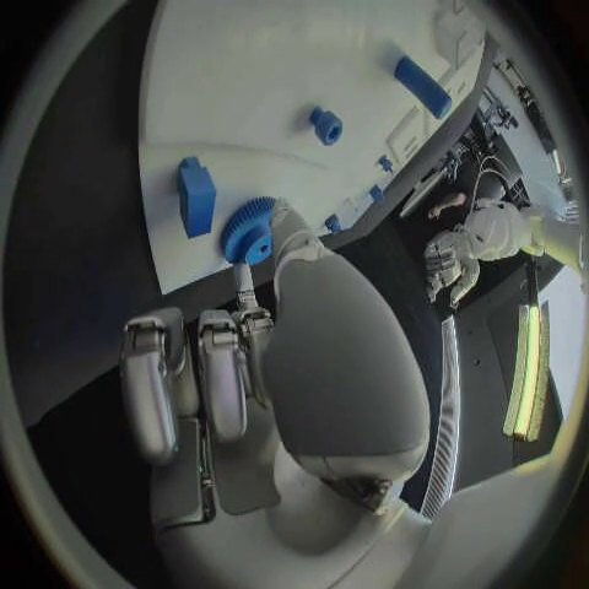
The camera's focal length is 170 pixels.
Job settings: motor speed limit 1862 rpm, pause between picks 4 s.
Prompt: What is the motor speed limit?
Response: The motor speed limit is 1862 rpm.

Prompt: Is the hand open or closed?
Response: Partly closed, pinching a part

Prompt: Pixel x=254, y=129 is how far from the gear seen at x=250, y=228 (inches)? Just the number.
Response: 2.4

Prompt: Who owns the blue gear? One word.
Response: Unknown

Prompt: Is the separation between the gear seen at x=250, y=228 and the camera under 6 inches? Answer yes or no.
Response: yes

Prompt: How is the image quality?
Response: Slightly soft, with dark corners

